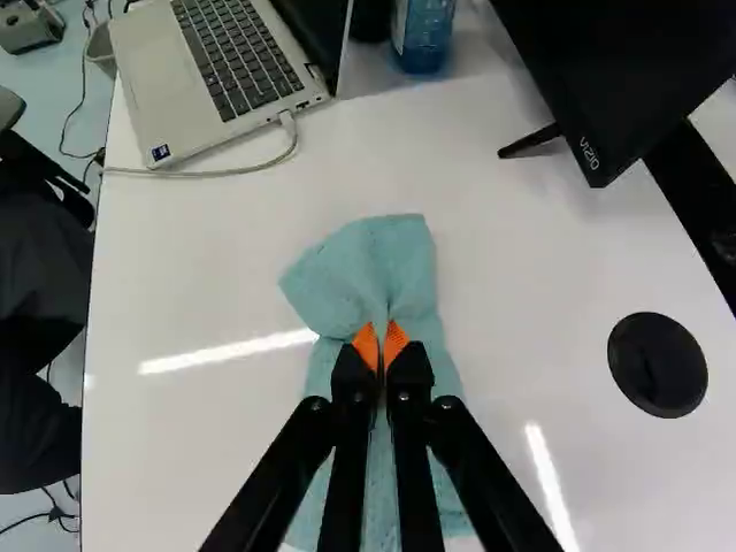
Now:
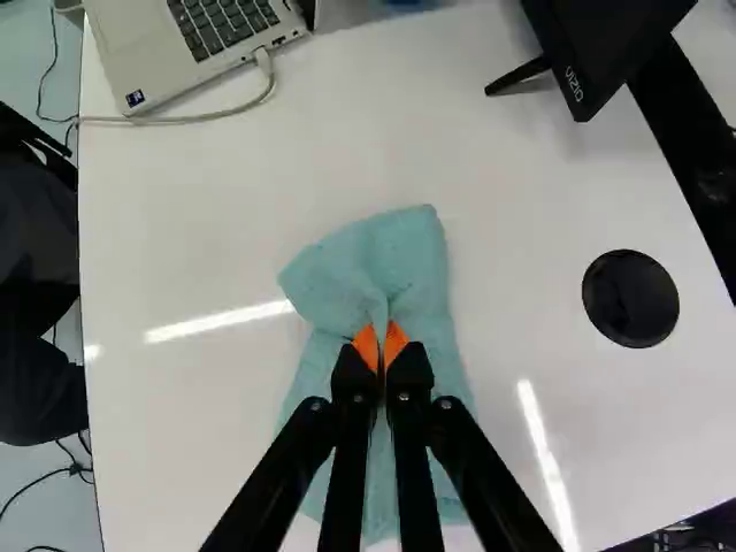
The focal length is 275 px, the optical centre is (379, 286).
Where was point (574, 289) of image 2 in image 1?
[599, 353]
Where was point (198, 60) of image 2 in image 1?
[225, 120]
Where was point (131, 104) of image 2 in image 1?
[156, 157]
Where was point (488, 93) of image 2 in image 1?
[500, 156]
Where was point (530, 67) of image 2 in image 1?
[542, 133]
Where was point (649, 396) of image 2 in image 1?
[684, 472]
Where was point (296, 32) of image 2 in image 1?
[319, 98]
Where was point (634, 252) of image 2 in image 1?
[657, 315]
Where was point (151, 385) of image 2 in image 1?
[149, 450]
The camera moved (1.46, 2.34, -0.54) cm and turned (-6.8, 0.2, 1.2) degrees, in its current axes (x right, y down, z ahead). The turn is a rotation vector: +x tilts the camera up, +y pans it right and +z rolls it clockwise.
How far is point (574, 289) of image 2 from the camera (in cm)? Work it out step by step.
In image 1: (599, 353)
Lens distortion: small
With the camera's turn undone = (599, 353) rotated by (6.8, -0.2, -1.2) degrees = (594, 315)
Shift in y = 315 - 289 = 26 px
Pixels from centre = 315 - 286 = 29 px
Depth = (focal length * move down - pixels from centre * move ahead) / shift = (275 * 2.34 - 29 * (-0.54)) / 26 = (643.5 - (-15.66)) / 26 = 659.16 / 26 = 25.4 cm
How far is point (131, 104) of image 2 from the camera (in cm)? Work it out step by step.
In image 1: (156, 157)
Lens distortion: too large to triangulate
Depth by eye: about 28.3 cm
